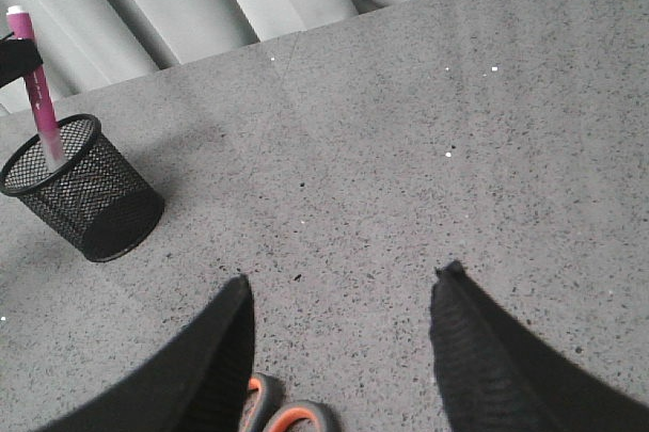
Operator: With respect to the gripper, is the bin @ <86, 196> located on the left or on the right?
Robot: left
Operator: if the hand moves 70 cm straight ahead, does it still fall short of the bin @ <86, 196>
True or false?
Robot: false
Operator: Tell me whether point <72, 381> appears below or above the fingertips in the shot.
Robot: below
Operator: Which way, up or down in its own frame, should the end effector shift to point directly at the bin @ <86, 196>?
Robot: down
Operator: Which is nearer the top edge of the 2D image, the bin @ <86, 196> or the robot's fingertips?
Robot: the bin @ <86, 196>
